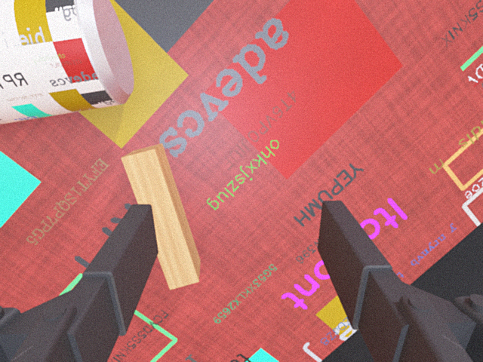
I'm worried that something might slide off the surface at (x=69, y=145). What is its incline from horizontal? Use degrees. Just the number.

0

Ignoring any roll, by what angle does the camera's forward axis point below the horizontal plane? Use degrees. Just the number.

74

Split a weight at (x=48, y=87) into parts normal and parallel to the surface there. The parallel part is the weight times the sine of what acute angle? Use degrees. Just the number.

39

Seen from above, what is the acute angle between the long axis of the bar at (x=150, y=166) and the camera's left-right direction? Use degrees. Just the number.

76

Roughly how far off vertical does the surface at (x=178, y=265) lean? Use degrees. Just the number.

90

